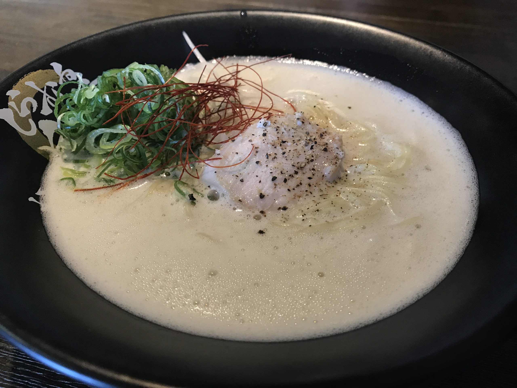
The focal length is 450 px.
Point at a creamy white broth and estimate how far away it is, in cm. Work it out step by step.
Location: (289, 253)
Opposite edges: (75, 272), (475, 179)
Apparent size = sqrt((475 - 75)**2 + (272 - 179)**2) = 411 px
True size ~ 14.0 cm
Distance from the camera = focal length * true size / apparent size = 450 * 14.0 / 411 = 15.3 cm
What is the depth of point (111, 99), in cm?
17.4
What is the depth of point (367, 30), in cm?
19.9
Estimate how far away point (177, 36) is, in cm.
20.7
